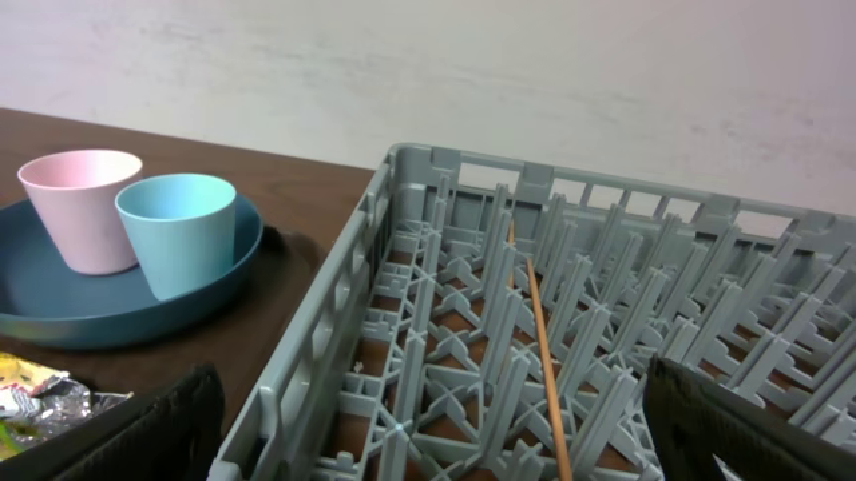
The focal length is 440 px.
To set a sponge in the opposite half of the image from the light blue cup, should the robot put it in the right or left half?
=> Right
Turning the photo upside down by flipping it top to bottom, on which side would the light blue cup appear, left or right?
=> Left
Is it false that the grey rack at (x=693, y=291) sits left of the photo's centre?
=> Yes
